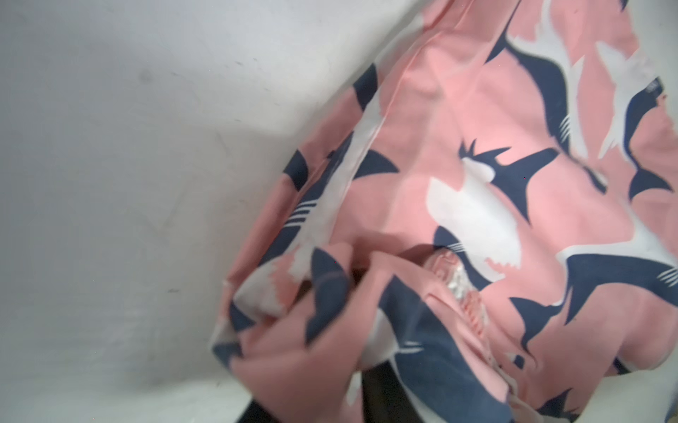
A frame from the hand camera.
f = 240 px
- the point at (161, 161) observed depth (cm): 8.7
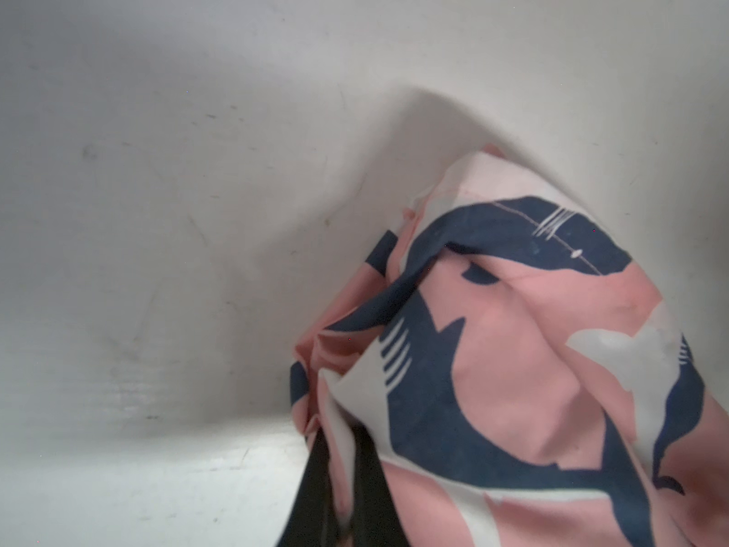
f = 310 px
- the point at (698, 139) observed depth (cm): 14.3
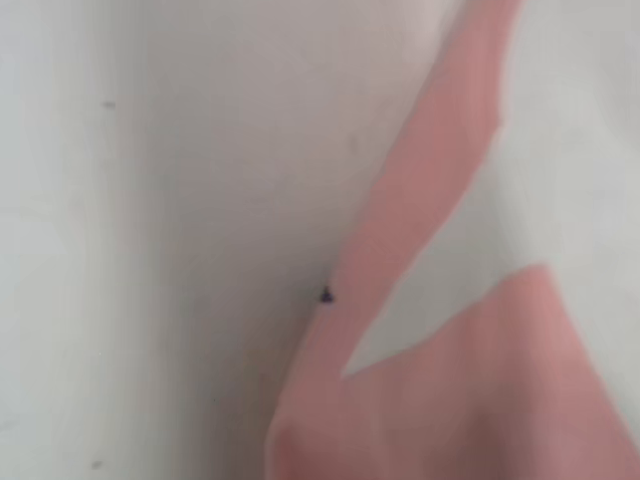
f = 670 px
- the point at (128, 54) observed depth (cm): 9.1
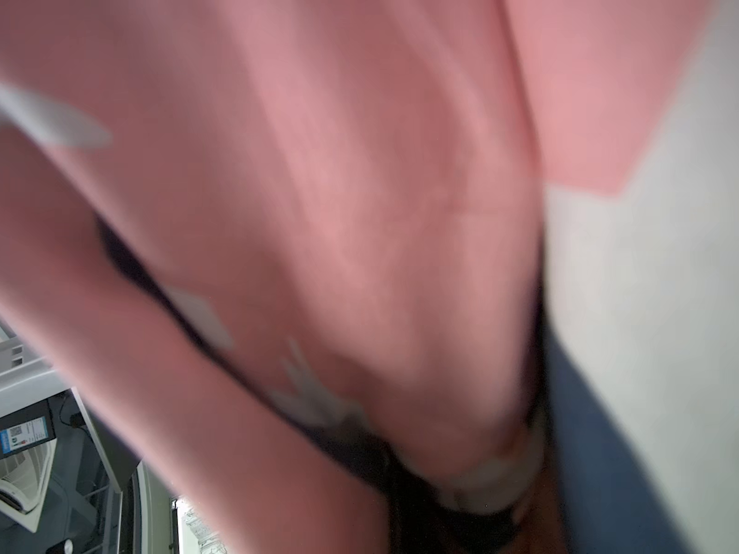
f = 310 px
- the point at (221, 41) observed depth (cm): 4.9
